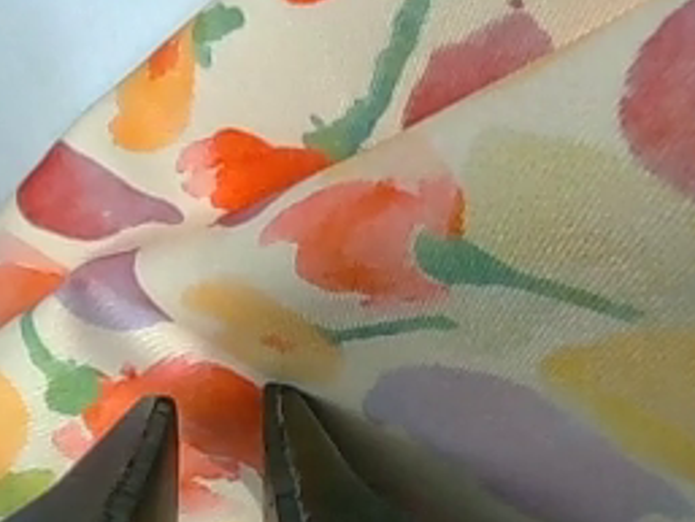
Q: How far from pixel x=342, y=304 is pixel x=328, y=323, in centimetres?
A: 0.4 cm
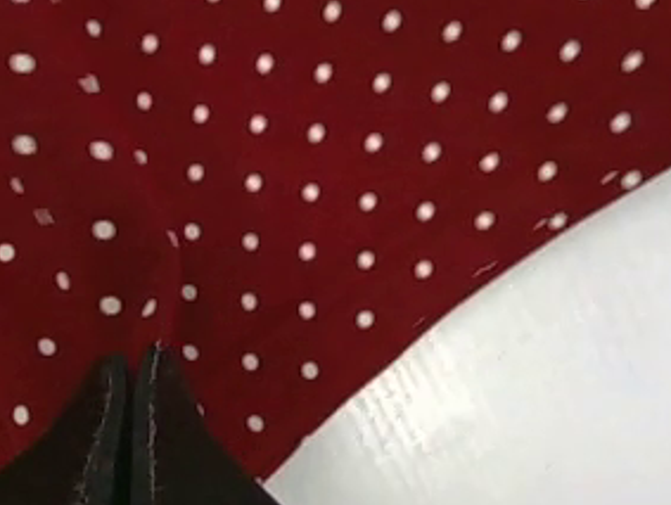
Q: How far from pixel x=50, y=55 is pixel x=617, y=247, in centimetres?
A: 13.1 cm
